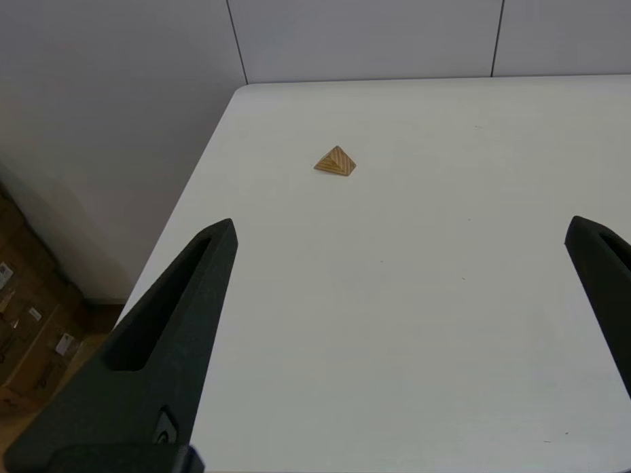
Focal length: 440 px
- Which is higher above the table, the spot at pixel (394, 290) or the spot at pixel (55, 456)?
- The spot at pixel (55, 456)
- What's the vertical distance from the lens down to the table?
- 0.319m
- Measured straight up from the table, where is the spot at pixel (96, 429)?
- 0.258m
